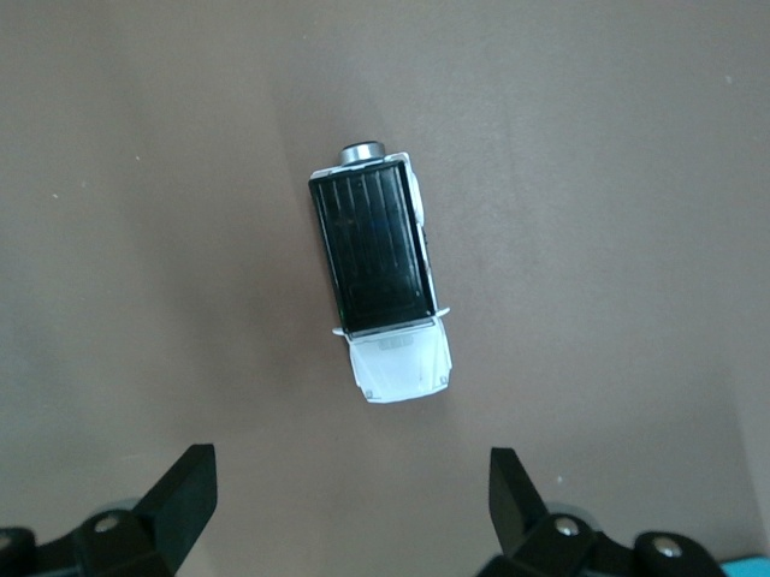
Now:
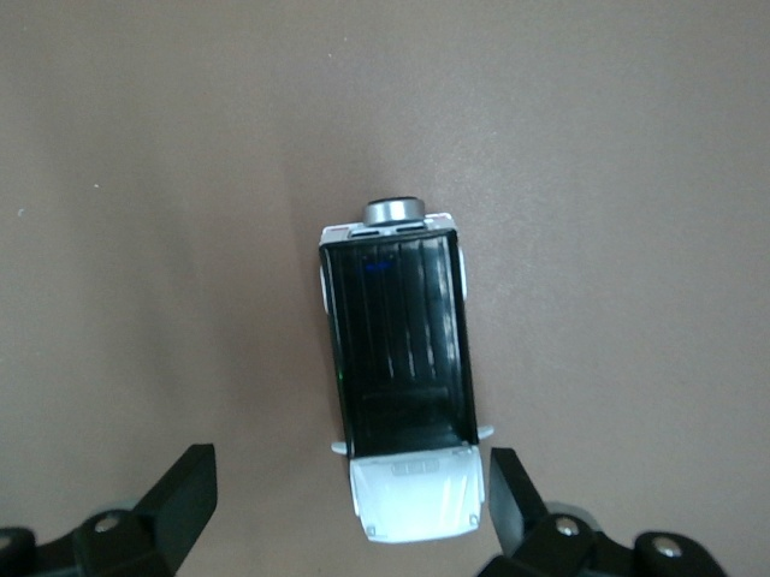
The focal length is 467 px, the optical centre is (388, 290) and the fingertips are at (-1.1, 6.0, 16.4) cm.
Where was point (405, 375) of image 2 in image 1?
[377, 269]
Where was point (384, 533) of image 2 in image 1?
[379, 395]
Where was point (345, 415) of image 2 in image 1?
[339, 304]
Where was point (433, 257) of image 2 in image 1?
[389, 182]
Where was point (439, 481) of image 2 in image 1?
[414, 350]
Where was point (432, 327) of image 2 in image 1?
[393, 232]
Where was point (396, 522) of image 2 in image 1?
[387, 385]
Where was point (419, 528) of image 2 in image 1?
[404, 389]
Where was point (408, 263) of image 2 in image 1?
[372, 188]
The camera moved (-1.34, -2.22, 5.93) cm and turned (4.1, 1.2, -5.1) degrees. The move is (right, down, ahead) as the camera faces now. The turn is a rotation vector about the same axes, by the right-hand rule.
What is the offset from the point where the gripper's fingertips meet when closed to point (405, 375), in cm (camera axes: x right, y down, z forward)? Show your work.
Match in image 1: (377, 269)
Lens distortion: small
Without the rotation = (377, 269) rotated by (-4.1, -1.2, 5.1) degrees = (368, 301)
Shift in y = 301 − 375 = -74 px
Pixels from centre = 301 − 290 = 11 px
Depth = (focal length × move down − pixels from centre × move ahead) ÷ shift = (467 × (-2.22) − 11 × 5.93) ÷ (-74) = (-1036.74 − 65.23) ÷ (-74) = -1101.97 ÷ (-74) = 14.9 cm
Right of the camera = (x − centre x) × depth ÷ focal length = (405 − 388) × 14.9 ÷ 467 = 0.5 cm
Down from the camera = (y − centre y) × depth ÷ focal length = (375 − 290) × 14.9 ÷ 467 = 2.7 cm
From the fingertips = (right, down, depth) − fingertips = (0.5, 2.7, 14.9) − (-1.1, 6.0, 16.4) = (1.6, -3.3, -1.5) cm
Between the fingers? no
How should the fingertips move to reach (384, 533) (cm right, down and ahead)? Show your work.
Match in image 1: (379, 395)
Lens distortion: small
Without the rotation = (379, 395) rotated by (-4.1, -1.2, 5.1) degrees = (358, 429)
Shift in y = 429 − 533 = -104 px
Pixels from centre = 429 − 290 = 139 px
Depth = (focal length × move down − pixels from centre × move ahead) ÷ shift = (467 × (-2.22) − 139 × 5.93) ÷ (-104) = (-1036.74 − 824.27) ÷ (-104) = -1861.01 ÷ (-104) = 17.9 cm
Right of the camera = (x − centre x) × depth ÷ focal length = (384 − 388) × 17.9 ÷ 467 = -0.2 cm
Down from the camera = (y − centre y) × depth ÷ focal length = (533 − 290) × 17.9 ÷ 467 = 9.3 cm
From the fingertips = (right, down, depth) − fingertips = (-0.2, 9.3, 17.9) − (-1.1, 6.0, 16.4) = (0.9, 3.3, 1.5) cm
Between the fingers? no
